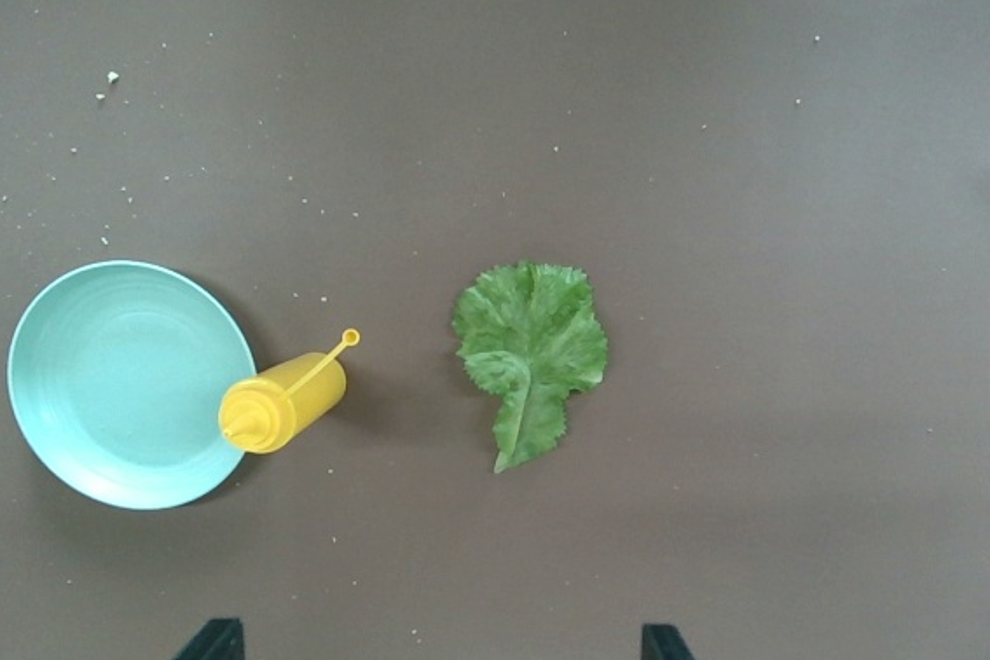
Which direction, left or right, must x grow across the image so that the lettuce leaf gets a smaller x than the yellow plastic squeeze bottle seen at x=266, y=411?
Left.
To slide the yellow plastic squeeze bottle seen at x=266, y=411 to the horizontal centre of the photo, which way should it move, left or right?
Right.
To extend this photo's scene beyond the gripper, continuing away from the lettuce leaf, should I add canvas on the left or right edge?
Left.
